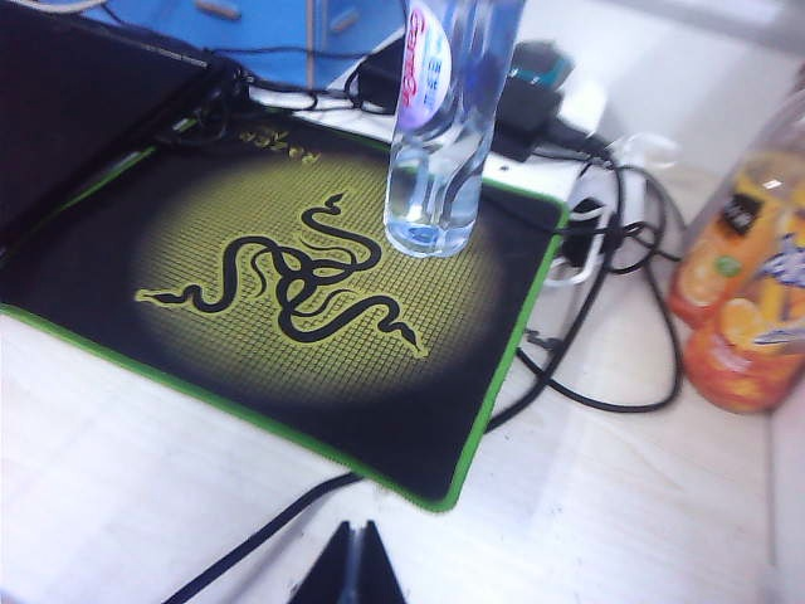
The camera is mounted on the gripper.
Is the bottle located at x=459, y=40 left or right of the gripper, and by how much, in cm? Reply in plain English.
To be in line with the bottle located at x=459, y=40, the fingertips should slide 2.7 cm right.

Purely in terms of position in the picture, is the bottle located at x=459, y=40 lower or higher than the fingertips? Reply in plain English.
The bottle located at x=459, y=40 is higher in the picture.

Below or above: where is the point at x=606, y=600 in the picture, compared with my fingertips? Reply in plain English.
In the picture, the point at x=606, y=600 is below the fingertips.

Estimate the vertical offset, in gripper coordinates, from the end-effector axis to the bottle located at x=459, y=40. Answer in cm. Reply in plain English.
The up/down move of the end effector in its own frame that lines it up with the bottle located at x=459, y=40 is 4.6 cm up.

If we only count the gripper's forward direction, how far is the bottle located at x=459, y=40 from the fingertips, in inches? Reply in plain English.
Projected onto the approach axis, the distance from the fingertips to the bottle located at x=459, y=40 comes to 8.8 in.

